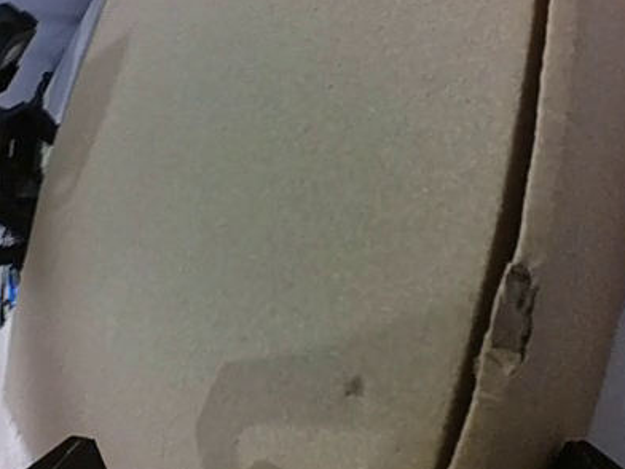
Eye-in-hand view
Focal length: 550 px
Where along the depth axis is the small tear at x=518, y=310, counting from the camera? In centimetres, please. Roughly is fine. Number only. 7
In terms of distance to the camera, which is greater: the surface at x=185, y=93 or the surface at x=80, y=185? surface at x=80, y=185
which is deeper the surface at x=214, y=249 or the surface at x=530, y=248 surface at x=214, y=249
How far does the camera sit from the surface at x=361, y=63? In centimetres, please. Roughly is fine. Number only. 10
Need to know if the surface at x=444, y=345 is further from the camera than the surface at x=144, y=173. no
